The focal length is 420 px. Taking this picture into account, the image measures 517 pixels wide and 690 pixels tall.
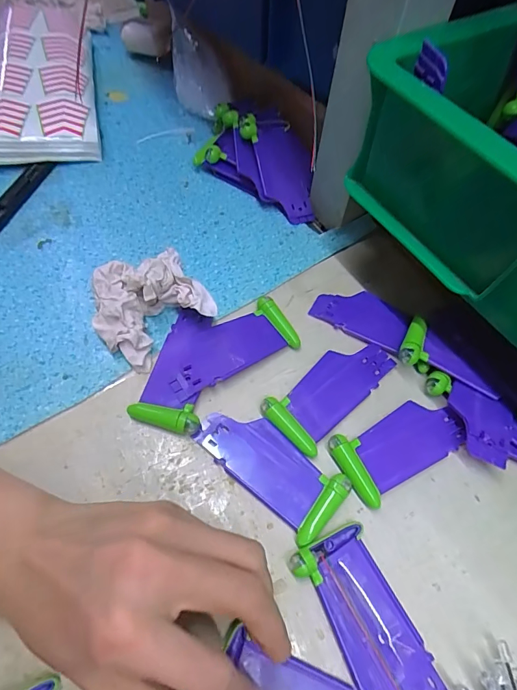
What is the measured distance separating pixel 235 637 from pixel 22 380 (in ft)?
0.63

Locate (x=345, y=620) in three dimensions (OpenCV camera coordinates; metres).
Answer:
(0.043, 0.136, 0.205)

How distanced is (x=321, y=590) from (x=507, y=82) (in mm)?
328

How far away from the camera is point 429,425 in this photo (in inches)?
10.24

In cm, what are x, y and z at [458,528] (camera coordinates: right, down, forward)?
(11.3, 10.3, 23.3)

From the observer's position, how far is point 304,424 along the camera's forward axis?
0.832 ft

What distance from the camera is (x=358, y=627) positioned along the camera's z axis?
0.670ft

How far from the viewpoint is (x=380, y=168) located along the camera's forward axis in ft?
0.83

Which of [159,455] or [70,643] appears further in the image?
[159,455]

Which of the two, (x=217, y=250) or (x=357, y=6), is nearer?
(x=357, y=6)

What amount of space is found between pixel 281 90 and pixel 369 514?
1.104 feet

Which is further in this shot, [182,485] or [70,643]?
[182,485]

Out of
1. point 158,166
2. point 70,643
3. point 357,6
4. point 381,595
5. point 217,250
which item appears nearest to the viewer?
point 70,643

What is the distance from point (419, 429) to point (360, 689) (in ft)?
0.45

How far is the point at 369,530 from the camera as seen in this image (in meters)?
0.23

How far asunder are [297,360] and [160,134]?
26.6 cm

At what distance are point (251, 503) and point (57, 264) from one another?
8.73 inches

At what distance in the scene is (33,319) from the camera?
28.5 cm

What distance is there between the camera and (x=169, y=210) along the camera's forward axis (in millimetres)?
345

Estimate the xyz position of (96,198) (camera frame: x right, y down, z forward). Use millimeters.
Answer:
(-134, -121, 342)

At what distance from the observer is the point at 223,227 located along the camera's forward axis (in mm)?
339

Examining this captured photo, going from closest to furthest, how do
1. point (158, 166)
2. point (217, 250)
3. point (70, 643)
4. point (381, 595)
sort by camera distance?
point (70, 643)
point (381, 595)
point (217, 250)
point (158, 166)

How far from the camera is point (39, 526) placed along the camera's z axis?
0.619 feet
